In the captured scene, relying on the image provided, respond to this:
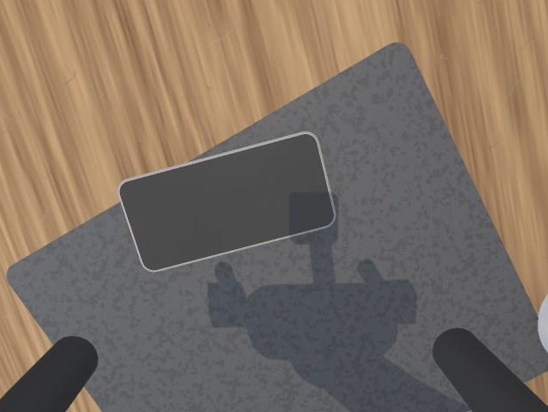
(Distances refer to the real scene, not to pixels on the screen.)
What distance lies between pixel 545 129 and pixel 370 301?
0.19 metres

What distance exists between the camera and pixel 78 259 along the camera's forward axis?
12.33 inches

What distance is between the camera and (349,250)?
31.5cm

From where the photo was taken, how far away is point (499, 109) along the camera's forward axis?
29.9 centimetres

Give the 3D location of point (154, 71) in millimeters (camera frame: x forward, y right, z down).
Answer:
(291, -88, -99)

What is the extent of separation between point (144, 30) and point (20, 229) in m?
0.18

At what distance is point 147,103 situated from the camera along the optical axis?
0.29m

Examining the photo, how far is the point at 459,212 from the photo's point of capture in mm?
311

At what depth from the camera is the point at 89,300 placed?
31.9 cm

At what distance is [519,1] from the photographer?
0.29 metres

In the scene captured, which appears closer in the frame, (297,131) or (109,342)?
(297,131)

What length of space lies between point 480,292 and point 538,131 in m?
0.13

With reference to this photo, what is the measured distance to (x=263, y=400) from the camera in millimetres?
336

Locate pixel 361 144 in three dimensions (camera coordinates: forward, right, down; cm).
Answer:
(30.1, 6.7, -4.7)

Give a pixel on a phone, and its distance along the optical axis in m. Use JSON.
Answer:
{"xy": [228, 202], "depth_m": 0.299}

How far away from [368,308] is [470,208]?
114 mm
